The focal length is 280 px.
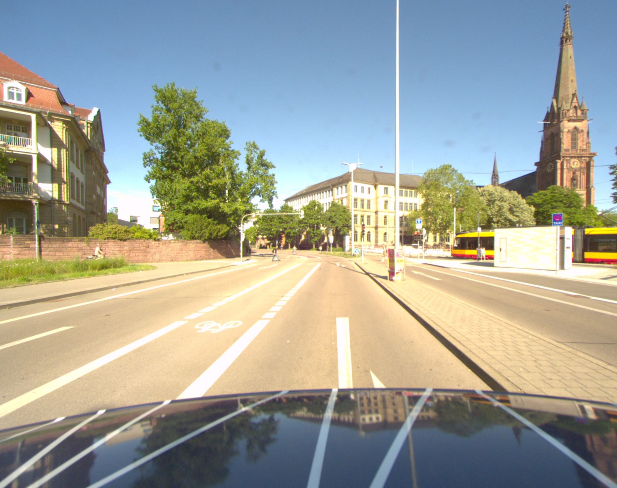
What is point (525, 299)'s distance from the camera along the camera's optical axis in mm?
8200

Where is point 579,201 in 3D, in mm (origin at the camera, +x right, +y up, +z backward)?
(75385, 11843, -70213)

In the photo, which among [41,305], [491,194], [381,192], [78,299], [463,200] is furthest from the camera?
[381,192]

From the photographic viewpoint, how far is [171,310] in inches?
322

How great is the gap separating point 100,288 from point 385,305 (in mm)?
11815

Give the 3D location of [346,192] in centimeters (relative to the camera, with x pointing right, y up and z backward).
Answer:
(1122, 1409, -7691)

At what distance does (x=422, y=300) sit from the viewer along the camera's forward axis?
23.9 feet

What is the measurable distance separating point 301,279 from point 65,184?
32.6m

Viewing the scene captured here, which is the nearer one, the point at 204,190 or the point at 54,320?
the point at 54,320

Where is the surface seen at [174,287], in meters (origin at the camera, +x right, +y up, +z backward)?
(-5.96, -1.95, -13.27)

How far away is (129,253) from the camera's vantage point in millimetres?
26129

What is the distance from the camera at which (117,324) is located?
6931mm

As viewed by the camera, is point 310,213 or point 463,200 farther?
point 310,213

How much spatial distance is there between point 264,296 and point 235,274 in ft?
28.7

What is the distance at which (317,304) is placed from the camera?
802 cm

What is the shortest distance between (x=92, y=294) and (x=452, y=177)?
67395 millimetres

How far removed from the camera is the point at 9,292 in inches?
446

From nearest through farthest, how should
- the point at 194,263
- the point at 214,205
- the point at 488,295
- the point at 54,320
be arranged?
1. the point at 54,320
2. the point at 488,295
3. the point at 194,263
4. the point at 214,205

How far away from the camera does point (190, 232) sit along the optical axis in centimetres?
3218

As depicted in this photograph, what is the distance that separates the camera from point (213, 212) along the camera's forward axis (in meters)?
33.0

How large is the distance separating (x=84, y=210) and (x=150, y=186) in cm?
1151

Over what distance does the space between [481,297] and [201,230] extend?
97.1 feet
